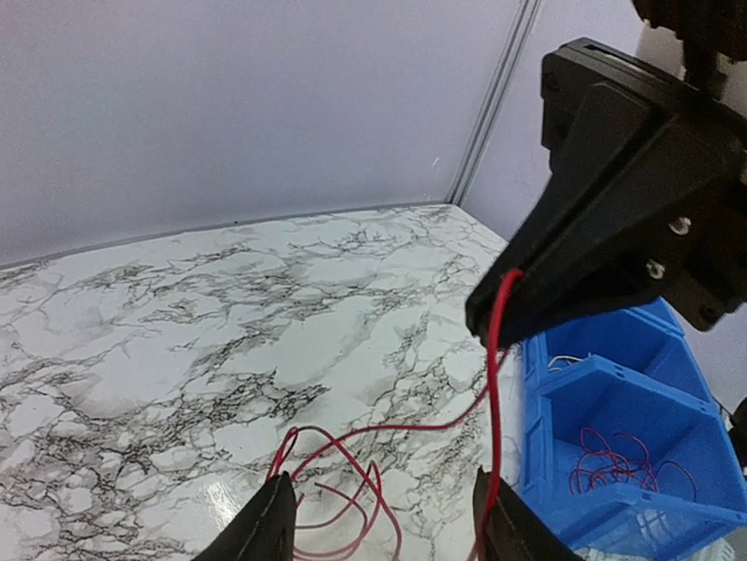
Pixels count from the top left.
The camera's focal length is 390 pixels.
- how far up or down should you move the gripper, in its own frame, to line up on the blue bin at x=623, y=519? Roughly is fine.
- Down 7 in.
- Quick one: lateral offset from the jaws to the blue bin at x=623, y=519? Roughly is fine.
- Right 8 in.
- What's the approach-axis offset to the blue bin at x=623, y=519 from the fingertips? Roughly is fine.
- 3 in.
